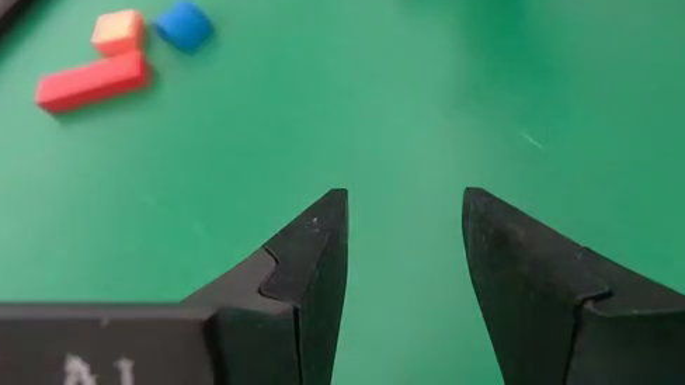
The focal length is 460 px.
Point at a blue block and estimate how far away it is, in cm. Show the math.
Pixel: (184, 24)
Opposite edges: (167, 10), (202, 44)
Apparent size = √((202 - 167)² + (44 - 10)²) = 49 px
Actual size ≈ 3.4 cm
Distance = focal length · actual size / apparent size = 460 · 3.4 / 49 = 31.9 cm
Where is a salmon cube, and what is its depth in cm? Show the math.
Pixel: (118, 30)
Opposite edges: (92, 37), (143, 27)
Apparent size = √((143 - 92)² + (37 - 27)²) = 52 px
Actual size ≈ 3.7 cm
Distance = focal length · actual size / apparent size = 460 · 3.7 / 52 = 32.7 cm
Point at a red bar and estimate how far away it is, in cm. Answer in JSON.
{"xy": [94, 85], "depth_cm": 31.5}
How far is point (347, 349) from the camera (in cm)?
21.1
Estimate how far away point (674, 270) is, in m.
0.21
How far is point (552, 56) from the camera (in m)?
0.28
